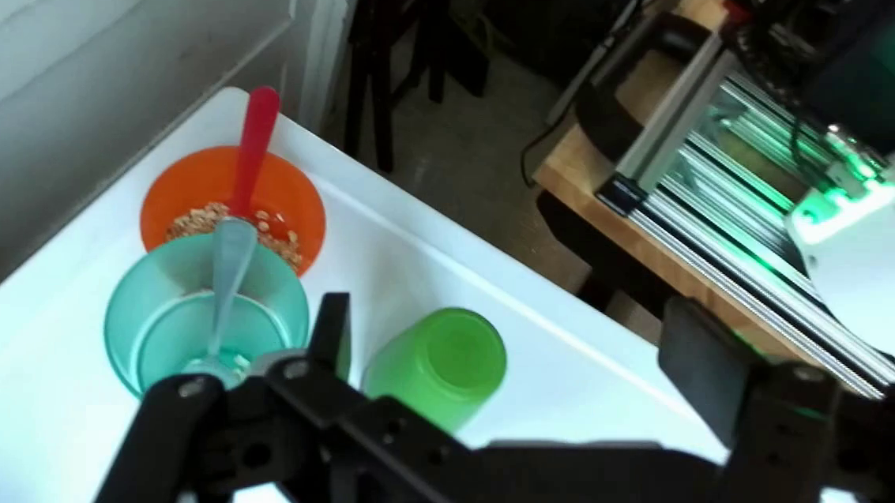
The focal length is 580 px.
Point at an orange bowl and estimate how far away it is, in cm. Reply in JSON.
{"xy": [306, 212], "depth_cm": 40.8}
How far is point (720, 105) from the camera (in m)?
0.590
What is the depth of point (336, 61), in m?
1.217
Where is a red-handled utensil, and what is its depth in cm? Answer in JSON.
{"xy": [257, 144], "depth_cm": 39.7}
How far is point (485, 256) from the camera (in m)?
0.477
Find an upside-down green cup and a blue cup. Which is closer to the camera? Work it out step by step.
Upside-down green cup: pixel (448, 365), depth ≈ 31.2 cm
Blue cup: pixel (144, 310), depth ≈ 23.7 cm
Comparison: 23.7 < 31.2
Answer: blue cup
